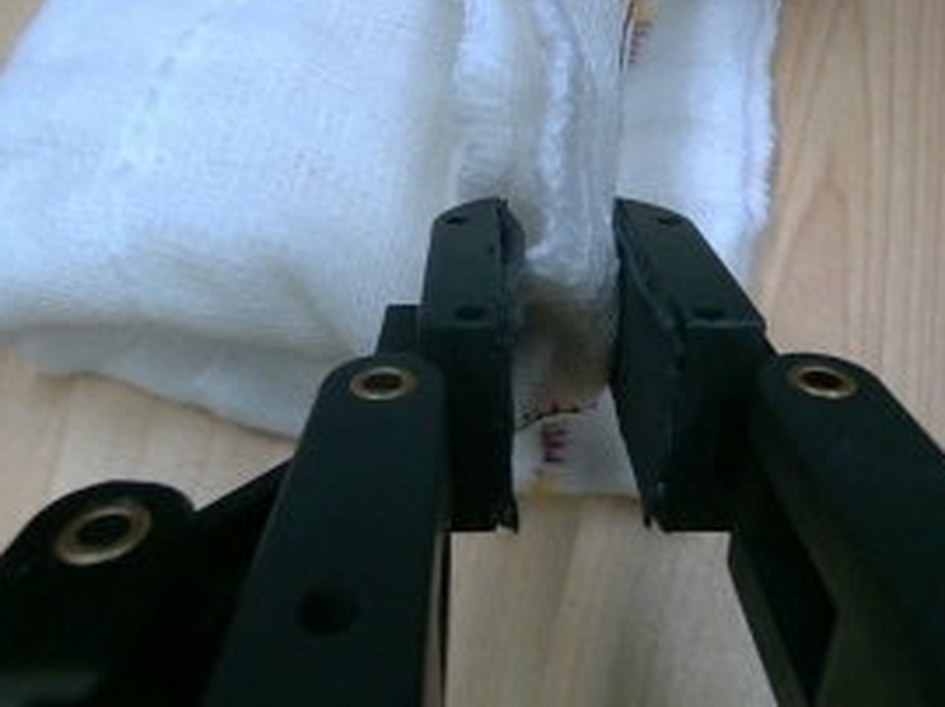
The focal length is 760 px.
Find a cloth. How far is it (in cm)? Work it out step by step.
Pixel: (337, 50)
Endpoints: (18, 44), (765, 214)
Apparent size = √((765 − 18)² + (214 − 44)²) = 766 px
True size ≈ 13.9 cm
Depth = focal length × true size ÷ apparent size = 760 × 13.9 ÷ 766 = 13.8 cm
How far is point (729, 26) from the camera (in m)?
0.16
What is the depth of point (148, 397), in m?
0.14
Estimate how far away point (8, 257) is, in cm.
11.6
